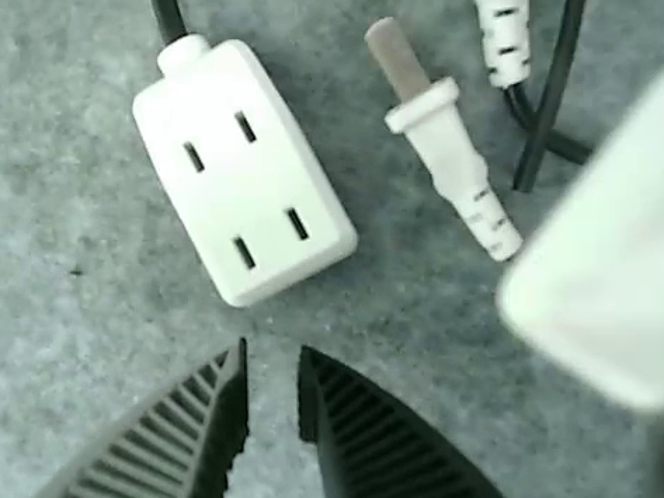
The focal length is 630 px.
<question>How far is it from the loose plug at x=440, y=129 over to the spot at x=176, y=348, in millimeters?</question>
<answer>74</answer>
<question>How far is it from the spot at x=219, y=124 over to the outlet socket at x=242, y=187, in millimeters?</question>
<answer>13</answer>
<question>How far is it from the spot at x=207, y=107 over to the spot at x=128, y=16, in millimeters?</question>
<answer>38</answer>
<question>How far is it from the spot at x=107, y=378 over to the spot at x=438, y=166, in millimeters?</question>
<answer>88</answer>
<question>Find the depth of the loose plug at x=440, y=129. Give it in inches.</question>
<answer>5</answer>
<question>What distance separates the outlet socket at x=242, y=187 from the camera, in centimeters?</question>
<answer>12</answer>
